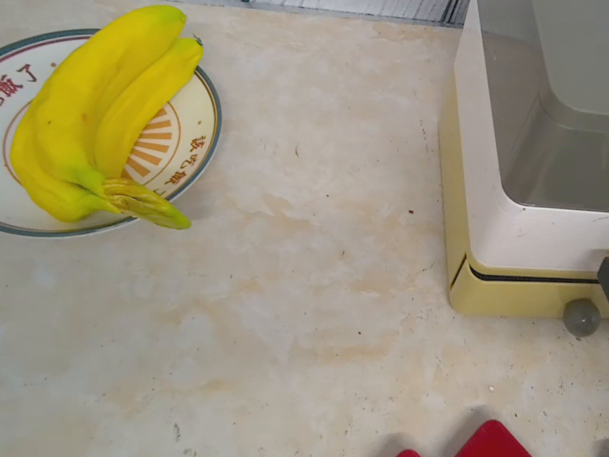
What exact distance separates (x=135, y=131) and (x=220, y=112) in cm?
6.5

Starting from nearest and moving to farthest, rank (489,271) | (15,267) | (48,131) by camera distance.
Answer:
(489,271), (48,131), (15,267)

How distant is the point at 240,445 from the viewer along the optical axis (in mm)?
325

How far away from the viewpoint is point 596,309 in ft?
0.978

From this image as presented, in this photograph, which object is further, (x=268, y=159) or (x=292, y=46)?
(x=292, y=46)

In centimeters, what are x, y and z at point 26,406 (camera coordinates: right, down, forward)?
(-16.5, 10.5, 34.8)

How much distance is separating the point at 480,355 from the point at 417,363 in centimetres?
5.1

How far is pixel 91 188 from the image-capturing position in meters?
0.361

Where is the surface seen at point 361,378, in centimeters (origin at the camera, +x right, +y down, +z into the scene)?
(4.4, 10.4, 33.8)

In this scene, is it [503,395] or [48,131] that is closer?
[503,395]

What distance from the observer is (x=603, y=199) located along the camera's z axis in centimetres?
21.8

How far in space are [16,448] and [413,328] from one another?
0.845 ft

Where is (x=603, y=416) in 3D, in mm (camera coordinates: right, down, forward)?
(230, 138, 307)

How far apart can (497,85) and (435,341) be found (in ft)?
0.616

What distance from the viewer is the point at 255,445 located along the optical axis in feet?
1.063

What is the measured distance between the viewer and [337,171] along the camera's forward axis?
1.398 ft

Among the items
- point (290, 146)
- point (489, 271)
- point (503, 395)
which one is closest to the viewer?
point (489, 271)

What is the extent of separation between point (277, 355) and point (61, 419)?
0.431 ft

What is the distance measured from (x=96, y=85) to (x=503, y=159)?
30.1 centimetres

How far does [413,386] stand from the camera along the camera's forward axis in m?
0.332

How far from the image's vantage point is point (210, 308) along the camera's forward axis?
14.60 inches

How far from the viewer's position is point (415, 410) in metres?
0.324

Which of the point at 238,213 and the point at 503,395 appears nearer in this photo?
the point at 503,395
